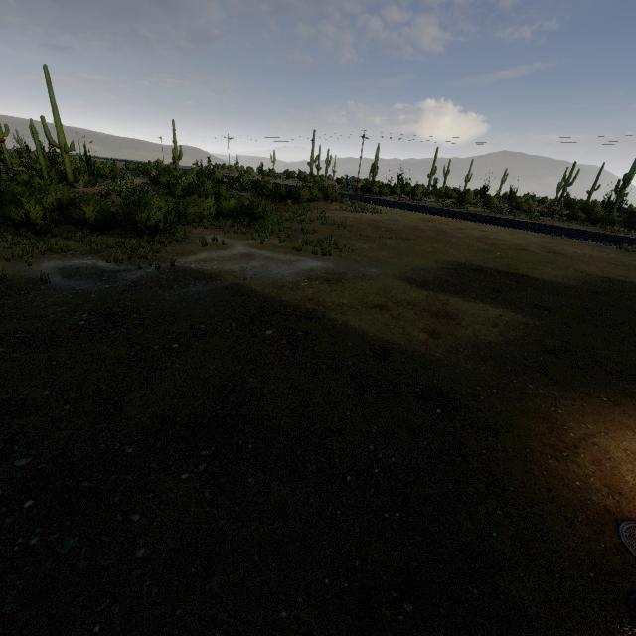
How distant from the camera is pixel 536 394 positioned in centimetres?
590

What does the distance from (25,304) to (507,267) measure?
17.6 m

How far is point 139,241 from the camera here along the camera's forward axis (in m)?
13.2

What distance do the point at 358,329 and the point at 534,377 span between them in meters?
3.84

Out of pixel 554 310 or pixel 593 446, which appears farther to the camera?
pixel 554 310

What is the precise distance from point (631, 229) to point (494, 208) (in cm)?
1429

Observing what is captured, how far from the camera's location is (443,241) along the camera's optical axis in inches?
757

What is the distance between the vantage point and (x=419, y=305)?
961 centimetres

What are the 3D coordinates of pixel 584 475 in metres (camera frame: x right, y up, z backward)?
(3.53, -2.09, -4.21)

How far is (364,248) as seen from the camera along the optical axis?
16.4 meters

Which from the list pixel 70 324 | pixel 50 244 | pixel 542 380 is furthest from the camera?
pixel 50 244

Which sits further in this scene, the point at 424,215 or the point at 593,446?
the point at 424,215

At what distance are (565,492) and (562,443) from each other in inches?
40.2

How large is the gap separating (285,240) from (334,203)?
17505 mm

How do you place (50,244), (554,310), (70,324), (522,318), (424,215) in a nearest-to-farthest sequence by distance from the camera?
1. (70,324)
2. (522,318)
3. (554,310)
4. (50,244)
5. (424,215)

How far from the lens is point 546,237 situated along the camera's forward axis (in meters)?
23.1

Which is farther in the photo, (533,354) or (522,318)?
(522,318)

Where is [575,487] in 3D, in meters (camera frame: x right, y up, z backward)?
(3.28, -2.15, -4.04)

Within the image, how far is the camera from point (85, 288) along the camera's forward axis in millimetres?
9133

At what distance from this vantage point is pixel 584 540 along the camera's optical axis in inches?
134

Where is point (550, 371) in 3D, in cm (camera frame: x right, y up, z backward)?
(495, -113, -678)

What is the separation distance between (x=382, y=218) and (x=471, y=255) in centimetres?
1143

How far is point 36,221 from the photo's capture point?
13.5 metres
